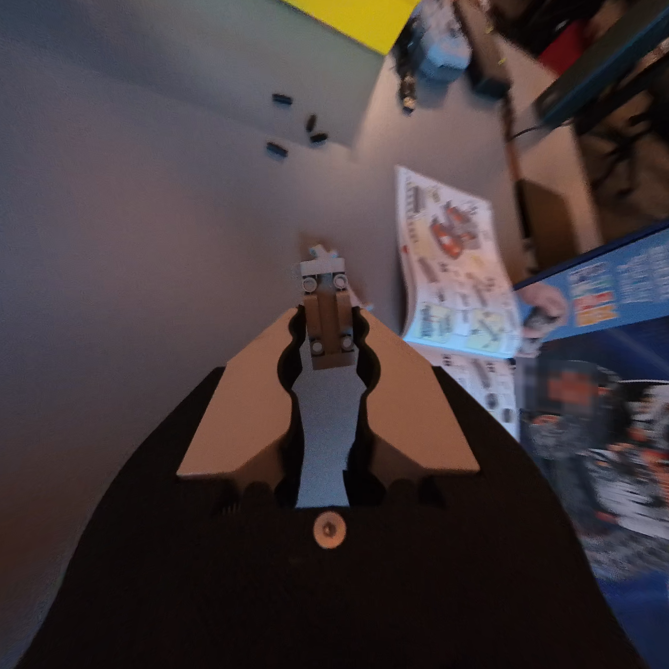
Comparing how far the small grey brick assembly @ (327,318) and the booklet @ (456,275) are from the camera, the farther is the booklet.
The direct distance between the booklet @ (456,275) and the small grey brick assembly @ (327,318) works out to 16.7 cm.
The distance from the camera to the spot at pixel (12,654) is 11.9 cm.
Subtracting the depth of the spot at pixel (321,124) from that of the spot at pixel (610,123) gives 193.0 cm.
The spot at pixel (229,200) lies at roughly 20.7 cm from the camera.
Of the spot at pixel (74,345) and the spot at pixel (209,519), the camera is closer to the spot at pixel (209,519).
